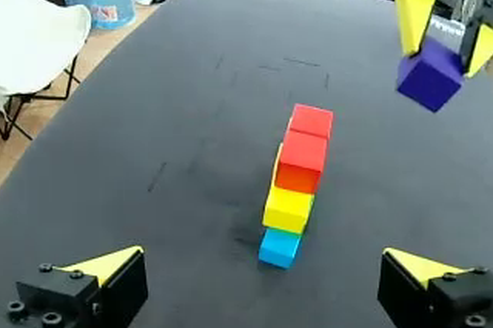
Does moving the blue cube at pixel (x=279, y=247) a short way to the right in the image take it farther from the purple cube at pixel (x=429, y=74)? no
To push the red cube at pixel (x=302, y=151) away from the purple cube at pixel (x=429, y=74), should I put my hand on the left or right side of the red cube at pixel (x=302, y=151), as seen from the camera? right
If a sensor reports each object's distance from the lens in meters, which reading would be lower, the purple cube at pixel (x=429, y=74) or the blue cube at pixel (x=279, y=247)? the purple cube
